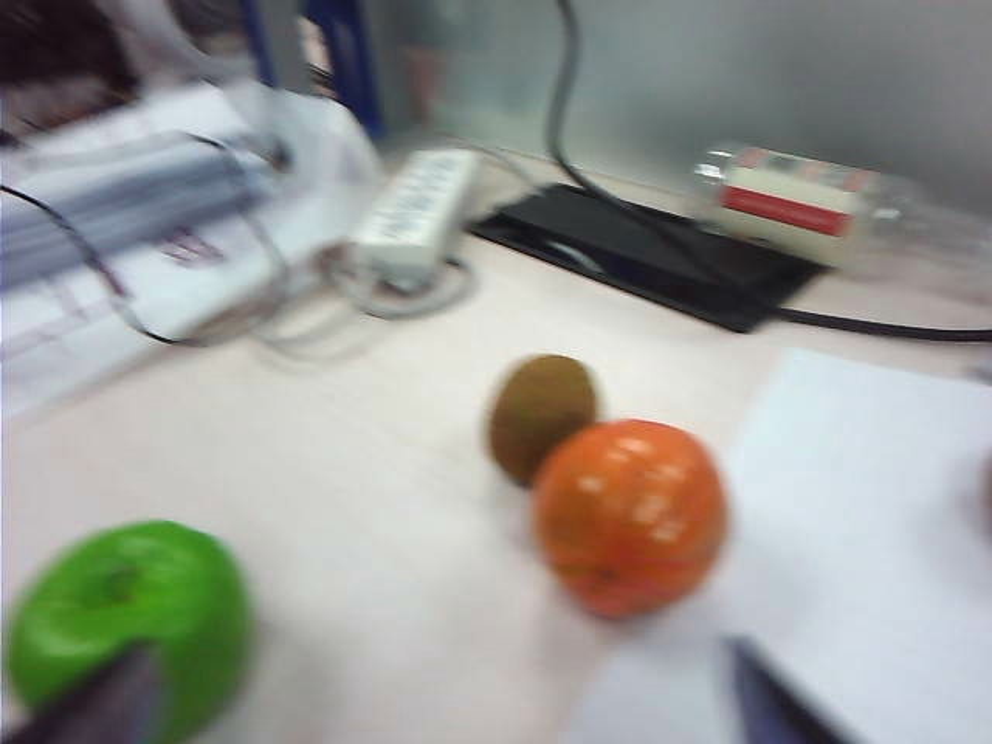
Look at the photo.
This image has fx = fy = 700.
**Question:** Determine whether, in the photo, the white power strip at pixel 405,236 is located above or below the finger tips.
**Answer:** The white power strip at pixel 405,236 appears above the finger tips in the photo.

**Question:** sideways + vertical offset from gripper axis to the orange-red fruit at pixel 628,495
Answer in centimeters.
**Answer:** Shift 5.0 centimeters to the right and 8.6 centimeters down.

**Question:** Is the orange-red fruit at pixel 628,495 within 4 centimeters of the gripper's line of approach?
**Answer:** Nope

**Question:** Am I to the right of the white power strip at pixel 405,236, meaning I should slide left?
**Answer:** Yep

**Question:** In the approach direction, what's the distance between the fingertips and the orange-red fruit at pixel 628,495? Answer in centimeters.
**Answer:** About 12.8 centimeters, forward only.

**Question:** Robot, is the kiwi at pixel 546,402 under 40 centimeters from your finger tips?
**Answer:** Yep

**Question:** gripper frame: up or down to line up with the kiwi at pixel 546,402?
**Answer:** For pointing at the kiwi at pixel 546,402, the required vertical shift in gripper coordinates is down.

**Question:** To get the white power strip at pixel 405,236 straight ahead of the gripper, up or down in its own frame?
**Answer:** You'd move down.

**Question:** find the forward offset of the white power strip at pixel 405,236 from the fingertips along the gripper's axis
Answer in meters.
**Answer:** Around 0.411 meters to go.

